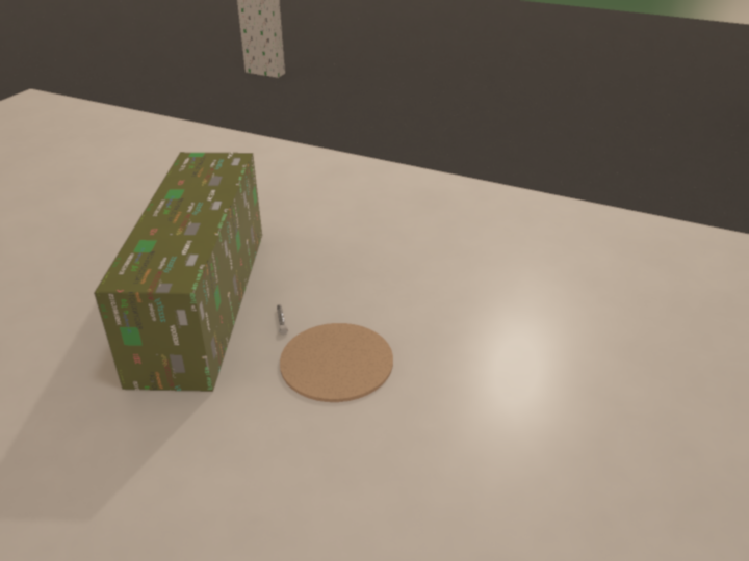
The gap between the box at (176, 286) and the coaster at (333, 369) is 5.0 cm.
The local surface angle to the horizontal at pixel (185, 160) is 0°.
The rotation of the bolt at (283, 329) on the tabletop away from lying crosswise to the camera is 78°.
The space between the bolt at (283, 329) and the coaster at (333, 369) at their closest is 1.0 cm.
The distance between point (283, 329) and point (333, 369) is 6.9 cm.
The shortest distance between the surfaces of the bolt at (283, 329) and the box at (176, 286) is 3.6 cm.
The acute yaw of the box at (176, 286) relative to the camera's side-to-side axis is 88°.
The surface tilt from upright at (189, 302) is 0°.
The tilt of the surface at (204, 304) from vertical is 0°.
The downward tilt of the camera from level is 35°.
